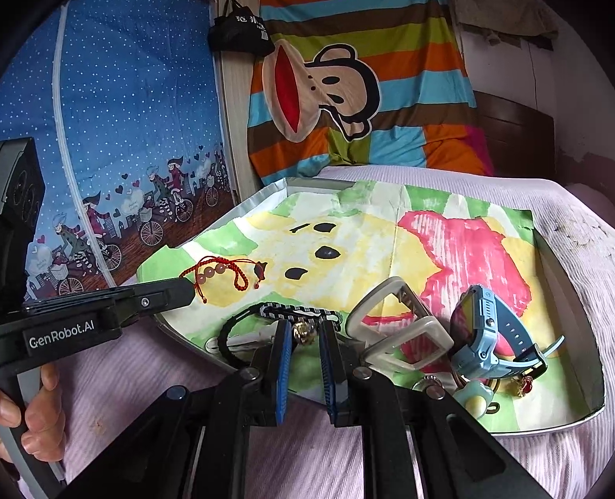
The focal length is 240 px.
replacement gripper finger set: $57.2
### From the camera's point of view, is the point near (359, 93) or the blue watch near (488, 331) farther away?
the point near (359, 93)

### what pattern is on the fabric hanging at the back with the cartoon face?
multicolored stripes with a monkey face

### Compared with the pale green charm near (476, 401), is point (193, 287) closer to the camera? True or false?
false

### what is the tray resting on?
a light pinkish ribbed bedspread

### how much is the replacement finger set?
$57.2

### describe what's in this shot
A black gripper reaches toward a tray on a bed holding a blue watch, a red cord bracelet and other small accessories, with a cartoon monkey cloth and a blue illustrated curtain behind.

